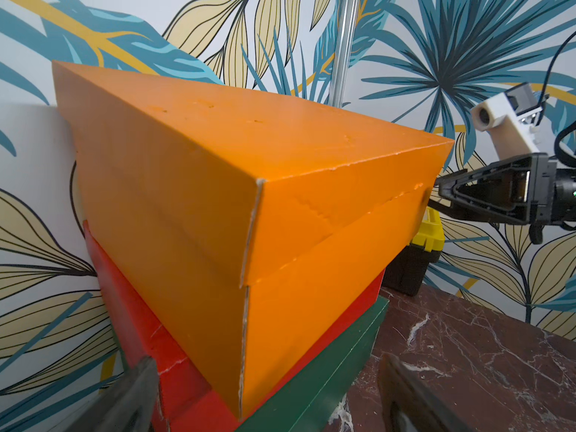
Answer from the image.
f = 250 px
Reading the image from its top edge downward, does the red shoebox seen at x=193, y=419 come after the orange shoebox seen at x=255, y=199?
yes
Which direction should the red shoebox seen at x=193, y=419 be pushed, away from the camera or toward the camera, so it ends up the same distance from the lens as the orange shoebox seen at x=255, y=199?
toward the camera
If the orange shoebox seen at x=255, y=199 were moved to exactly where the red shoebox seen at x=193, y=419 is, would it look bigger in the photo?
no
